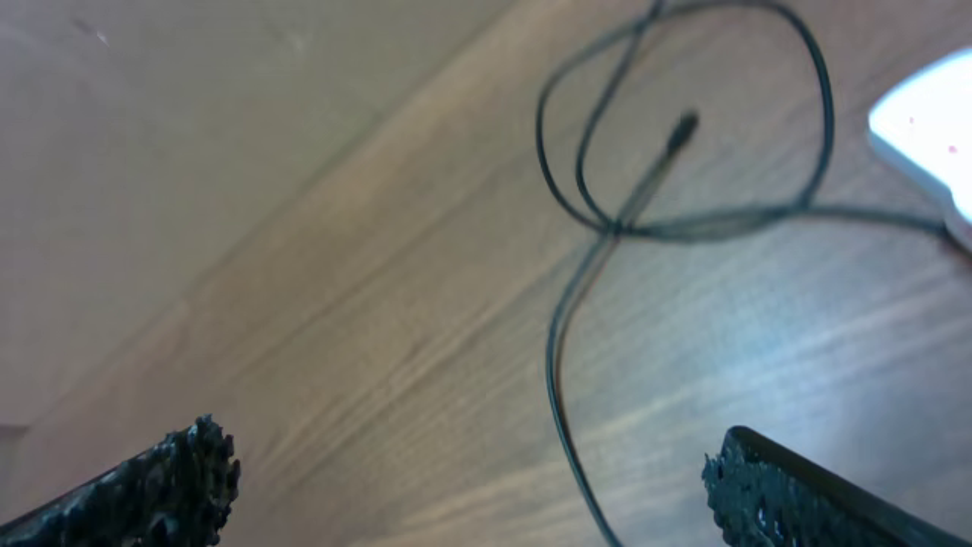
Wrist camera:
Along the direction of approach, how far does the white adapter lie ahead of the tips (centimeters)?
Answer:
17.6
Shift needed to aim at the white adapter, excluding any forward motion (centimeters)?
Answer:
21.2 to the right / 3.9 up
